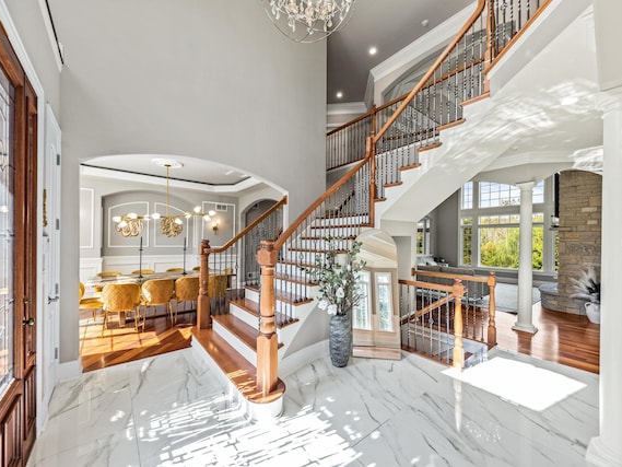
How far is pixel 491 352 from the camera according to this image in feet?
12.0

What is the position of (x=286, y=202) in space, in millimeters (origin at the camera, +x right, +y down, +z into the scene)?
(-399, -502, 4697)

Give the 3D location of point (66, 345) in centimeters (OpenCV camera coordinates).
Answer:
(-244, 111, 281)

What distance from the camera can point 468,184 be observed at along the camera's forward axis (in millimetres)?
10362

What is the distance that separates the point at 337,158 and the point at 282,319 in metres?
4.61

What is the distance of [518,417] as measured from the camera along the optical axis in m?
2.35

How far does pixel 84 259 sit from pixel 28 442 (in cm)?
584

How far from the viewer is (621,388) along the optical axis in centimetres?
178

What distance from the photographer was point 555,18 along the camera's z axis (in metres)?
1.83

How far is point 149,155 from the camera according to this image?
3.31 m

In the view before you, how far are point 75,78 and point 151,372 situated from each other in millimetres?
3125

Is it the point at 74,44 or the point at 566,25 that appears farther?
the point at 74,44

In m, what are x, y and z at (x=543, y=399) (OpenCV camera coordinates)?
(2.08, 1.49, 2.60)

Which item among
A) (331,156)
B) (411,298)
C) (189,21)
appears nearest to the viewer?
(189,21)

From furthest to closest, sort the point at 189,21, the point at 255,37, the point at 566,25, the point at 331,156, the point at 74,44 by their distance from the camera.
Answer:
1. the point at 331,156
2. the point at 255,37
3. the point at 189,21
4. the point at 74,44
5. the point at 566,25

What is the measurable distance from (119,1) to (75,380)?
4014mm

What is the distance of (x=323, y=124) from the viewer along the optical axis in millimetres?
5165

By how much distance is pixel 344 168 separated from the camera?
6.51 meters

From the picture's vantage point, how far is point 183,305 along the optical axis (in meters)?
5.84

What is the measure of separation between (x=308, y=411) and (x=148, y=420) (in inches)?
50.1

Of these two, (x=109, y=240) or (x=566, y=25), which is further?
(x=109, y=240)

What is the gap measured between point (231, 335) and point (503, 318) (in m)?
4.85

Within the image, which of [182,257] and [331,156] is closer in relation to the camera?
[331,156]
